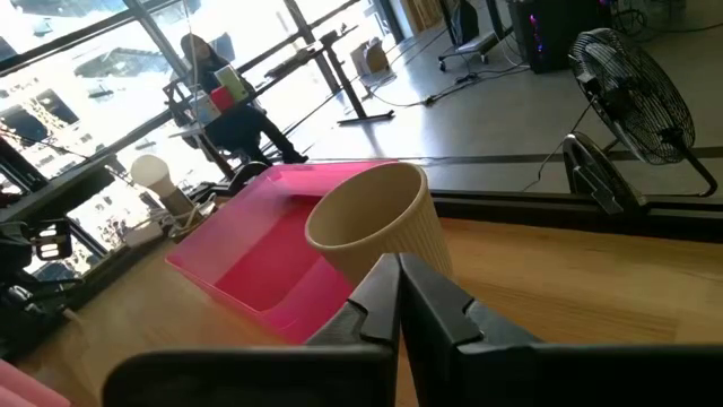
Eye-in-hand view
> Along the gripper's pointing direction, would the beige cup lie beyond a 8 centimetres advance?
yes
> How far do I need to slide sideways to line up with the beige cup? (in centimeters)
0.8 centimetres to the left
